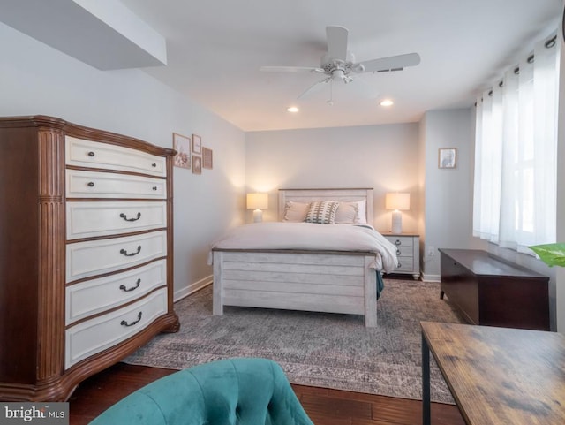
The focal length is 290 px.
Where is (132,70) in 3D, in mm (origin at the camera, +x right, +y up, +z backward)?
(-1363, 1295, -2611)

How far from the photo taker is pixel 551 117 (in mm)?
2000

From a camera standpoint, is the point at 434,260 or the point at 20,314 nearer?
the point at 20,314

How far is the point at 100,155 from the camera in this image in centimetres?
166

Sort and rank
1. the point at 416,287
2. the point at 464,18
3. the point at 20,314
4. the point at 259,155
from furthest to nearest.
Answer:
the point at 259,155
the point at 416,287
the point at 464,18
the point at 20,314

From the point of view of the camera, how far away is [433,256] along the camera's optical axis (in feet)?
12.9

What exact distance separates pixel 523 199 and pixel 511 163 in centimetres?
36

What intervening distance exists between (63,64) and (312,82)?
2075 millimetres

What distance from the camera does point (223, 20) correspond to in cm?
194

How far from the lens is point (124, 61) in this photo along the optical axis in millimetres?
2143

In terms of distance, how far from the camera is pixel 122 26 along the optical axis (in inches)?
70.6

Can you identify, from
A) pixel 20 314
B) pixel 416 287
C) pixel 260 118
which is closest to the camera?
pixel 20 314

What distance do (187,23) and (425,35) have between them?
1713 millimetres

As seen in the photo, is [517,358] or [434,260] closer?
[517,358]

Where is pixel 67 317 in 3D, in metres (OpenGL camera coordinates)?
(-1.13, -0.55, -1.51)

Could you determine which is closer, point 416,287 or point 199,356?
point 199,356

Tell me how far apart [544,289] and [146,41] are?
3315 millimetres

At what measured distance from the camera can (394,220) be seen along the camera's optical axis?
4.27m

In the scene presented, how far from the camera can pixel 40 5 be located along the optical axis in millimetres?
1513

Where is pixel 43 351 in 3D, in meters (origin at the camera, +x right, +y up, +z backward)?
(-1.18, -0.69, -1.42)

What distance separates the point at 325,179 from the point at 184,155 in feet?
7.79

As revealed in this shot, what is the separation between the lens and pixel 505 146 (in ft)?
8.38

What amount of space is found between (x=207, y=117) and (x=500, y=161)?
11.2 feet
